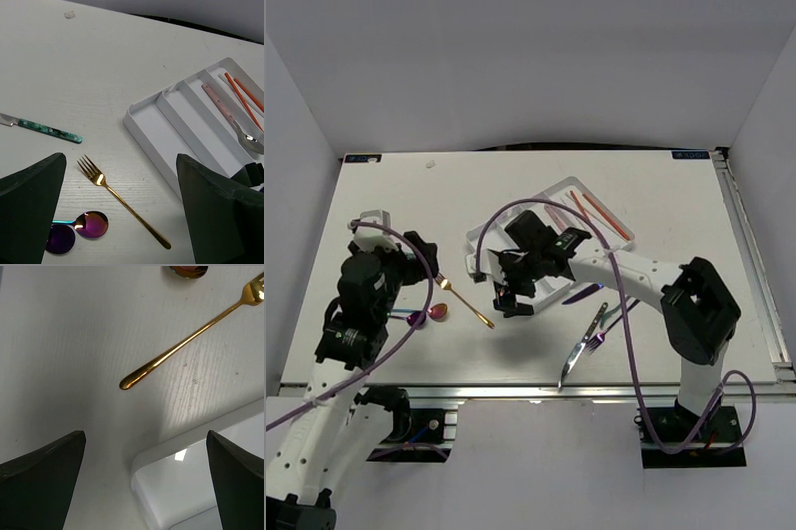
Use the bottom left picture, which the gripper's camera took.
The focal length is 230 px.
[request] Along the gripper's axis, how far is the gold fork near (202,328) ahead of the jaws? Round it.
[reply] 13 centimetres
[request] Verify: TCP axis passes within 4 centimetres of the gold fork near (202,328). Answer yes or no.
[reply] no
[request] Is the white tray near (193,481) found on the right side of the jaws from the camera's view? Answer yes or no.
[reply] yes
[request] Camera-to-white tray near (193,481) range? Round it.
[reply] 25 centimetres
